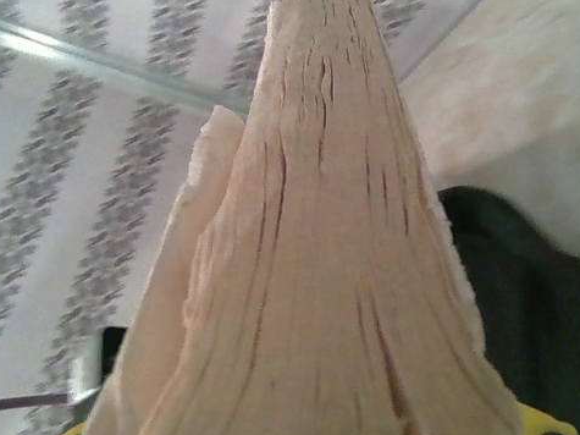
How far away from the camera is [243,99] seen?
88.3 cm

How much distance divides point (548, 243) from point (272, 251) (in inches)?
9.39

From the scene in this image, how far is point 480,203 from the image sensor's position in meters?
0.314

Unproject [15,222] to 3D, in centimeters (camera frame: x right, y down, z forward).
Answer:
(-40.6, 0.7, 73.4)

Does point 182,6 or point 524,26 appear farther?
point 182,6

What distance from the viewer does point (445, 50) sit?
60.4cm

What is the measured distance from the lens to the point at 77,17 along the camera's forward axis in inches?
29.68

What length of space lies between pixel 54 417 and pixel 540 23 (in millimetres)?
767

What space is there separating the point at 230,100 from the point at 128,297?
381mm

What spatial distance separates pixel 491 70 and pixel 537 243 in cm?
29.7

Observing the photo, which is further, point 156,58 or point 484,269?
point 156,58

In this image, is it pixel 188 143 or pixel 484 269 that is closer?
pixel 484 269

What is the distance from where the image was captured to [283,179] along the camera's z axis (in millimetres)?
69

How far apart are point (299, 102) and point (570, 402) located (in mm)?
212

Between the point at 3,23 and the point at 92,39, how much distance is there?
141 mm

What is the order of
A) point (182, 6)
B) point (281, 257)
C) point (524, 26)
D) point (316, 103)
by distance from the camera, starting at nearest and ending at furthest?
point (281, 257) → point (316, 103) → point (524, 26) → point (182, 6)

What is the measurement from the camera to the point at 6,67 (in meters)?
0.792

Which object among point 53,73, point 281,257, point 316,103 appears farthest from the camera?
point 53,73

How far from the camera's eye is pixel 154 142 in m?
0.841

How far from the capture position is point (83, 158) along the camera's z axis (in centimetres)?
79.4

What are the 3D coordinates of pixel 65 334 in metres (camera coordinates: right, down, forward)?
(-0.322, 0.167, 0.716)

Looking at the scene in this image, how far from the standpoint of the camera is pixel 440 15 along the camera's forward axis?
0.615 m

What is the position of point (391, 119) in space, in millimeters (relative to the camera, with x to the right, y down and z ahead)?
(17, -17, 81)
